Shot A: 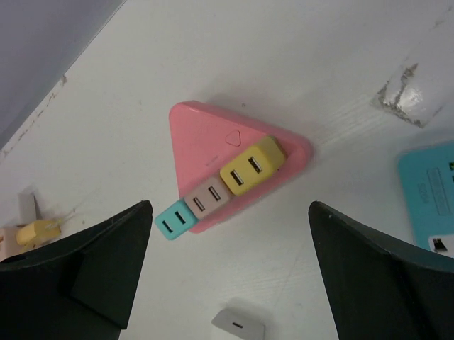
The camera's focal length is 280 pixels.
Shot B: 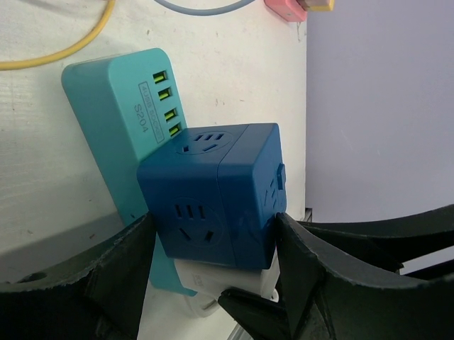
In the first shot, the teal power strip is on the right.
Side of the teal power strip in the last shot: left.
